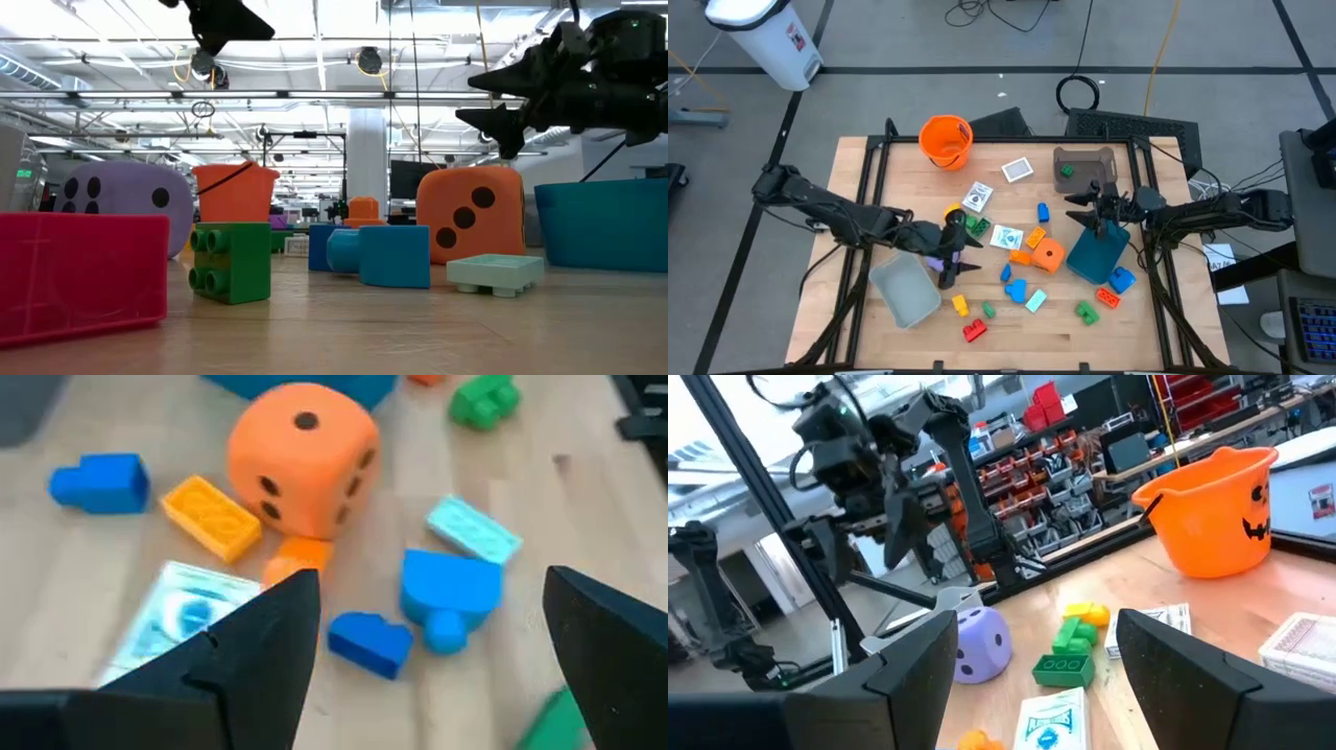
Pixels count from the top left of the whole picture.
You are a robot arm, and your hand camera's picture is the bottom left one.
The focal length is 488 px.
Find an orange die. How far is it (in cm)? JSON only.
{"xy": [302, 461], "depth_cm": 29.4}
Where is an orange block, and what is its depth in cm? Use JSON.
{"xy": [212, 515], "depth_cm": 33.4}
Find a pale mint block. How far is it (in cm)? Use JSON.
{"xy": [472, 530], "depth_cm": 35.8}
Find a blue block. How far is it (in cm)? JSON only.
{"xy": [447, 591], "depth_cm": 30.3}
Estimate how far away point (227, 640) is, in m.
0.071
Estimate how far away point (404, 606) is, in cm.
31.6
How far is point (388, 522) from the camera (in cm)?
37.0
